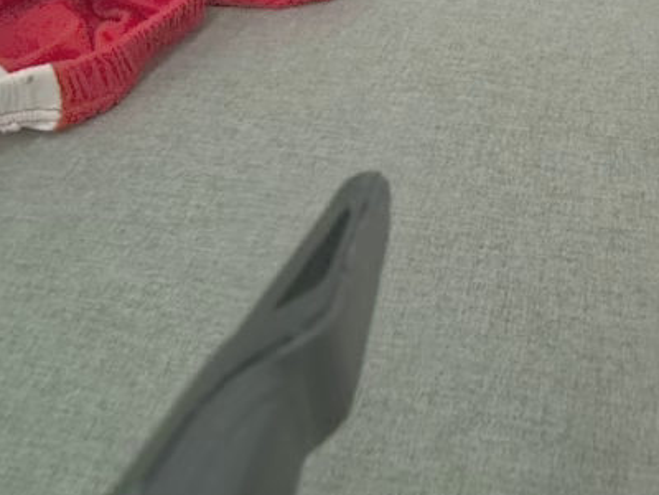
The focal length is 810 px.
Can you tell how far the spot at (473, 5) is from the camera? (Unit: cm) around 29.5 cm
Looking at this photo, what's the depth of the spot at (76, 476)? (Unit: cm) around 19.4 cm
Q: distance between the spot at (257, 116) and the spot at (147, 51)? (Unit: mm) around 46 mm
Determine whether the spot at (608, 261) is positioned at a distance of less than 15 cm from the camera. nope
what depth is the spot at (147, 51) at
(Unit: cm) around 27.9 cm
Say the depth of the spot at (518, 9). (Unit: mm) around 290 mm
